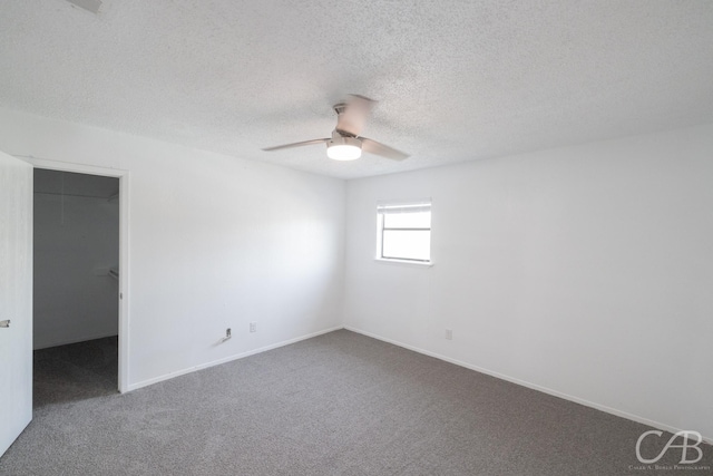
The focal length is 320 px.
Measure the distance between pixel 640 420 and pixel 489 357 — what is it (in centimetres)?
124

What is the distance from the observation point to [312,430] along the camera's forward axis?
2414 mm

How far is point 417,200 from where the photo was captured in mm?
4137

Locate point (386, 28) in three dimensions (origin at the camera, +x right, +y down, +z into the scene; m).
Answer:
(0.12, -0.88, 1.35)

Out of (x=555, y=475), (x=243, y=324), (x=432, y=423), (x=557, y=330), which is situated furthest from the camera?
(x=243, y=324)

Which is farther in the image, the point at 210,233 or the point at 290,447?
the point at 210,233

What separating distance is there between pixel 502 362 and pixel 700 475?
4.92 feet

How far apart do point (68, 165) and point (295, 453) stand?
9.31 ft

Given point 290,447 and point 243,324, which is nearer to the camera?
point 290,447

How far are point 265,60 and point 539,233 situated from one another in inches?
112

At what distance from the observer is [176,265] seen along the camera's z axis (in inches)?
127

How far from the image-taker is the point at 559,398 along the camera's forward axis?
2979 mm

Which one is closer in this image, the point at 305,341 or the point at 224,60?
the point at 224,60

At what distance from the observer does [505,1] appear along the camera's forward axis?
3.89ft

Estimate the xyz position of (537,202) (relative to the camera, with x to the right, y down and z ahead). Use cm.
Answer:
(178, -35, 317)

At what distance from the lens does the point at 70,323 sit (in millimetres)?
4145

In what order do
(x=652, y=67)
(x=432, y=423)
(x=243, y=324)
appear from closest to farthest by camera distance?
(x=652, y=67) < (x=432, y=423) < (x=243, y=324)

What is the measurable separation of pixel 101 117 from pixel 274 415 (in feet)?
8.85

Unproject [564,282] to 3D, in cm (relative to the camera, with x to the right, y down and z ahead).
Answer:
(193, 41, 300)

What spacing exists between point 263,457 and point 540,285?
9.15 ft

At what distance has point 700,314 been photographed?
238 centimetres

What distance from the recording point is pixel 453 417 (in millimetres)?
2639

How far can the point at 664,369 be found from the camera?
2.51 meters
